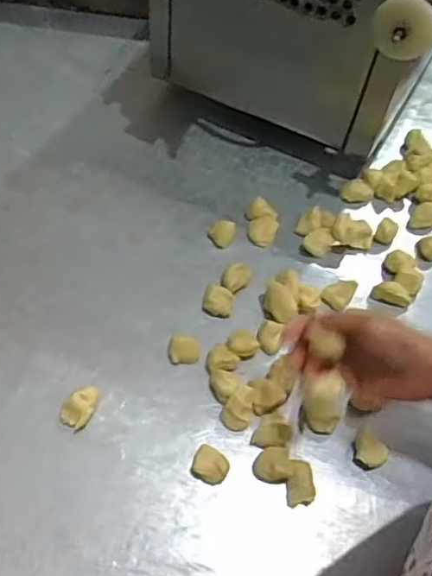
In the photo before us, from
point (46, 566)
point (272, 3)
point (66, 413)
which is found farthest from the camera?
point (272, 3)

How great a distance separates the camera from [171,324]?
639 millimetres

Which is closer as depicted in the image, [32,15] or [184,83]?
[184,83]

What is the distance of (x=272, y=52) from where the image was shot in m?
0.726

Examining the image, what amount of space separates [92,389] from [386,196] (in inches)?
17.87

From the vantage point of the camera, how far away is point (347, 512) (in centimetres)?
53.8

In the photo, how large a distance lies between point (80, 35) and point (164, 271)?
483mm

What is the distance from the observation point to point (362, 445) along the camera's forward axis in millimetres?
562

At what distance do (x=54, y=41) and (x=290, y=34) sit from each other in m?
0.420

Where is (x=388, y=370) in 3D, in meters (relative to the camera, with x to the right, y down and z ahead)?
(0.143, 0.068, 0.479)

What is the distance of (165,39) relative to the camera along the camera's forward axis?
76.4 centimetres

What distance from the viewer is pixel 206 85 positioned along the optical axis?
32.63 inches

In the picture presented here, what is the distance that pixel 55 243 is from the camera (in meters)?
0.676

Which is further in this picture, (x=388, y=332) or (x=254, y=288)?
(x=254, y=288)

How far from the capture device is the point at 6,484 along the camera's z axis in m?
0.515

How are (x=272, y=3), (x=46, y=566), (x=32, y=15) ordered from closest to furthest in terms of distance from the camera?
(x=46, y=566) < (x=272, y=3) < (x=32, y=15)

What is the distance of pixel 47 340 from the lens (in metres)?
0.605

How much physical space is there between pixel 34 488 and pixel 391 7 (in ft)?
1.840

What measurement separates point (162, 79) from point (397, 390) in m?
0.570

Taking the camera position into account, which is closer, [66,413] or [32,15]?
[66,413]

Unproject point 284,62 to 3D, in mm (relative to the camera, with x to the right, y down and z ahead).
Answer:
(89, -292, 738)

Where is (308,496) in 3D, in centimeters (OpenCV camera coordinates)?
(8.4, 19.2, 52.8)

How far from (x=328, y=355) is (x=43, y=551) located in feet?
0.993
